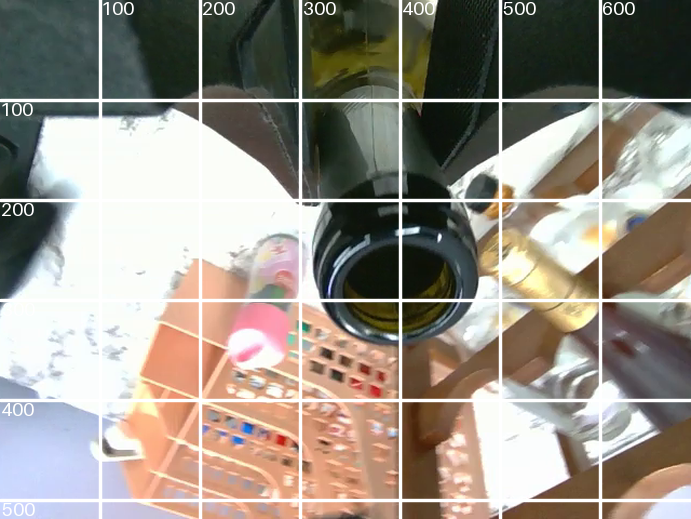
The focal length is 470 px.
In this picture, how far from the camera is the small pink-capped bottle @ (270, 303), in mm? approx. 354 mm
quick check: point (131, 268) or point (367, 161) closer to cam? point (367, 161)
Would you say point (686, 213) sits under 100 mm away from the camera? nope
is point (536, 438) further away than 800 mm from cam nope
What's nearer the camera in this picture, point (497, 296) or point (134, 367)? point (497, 296)
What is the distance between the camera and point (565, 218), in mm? approx. 372 mm
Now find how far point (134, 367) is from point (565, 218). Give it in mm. approx. 496 mm
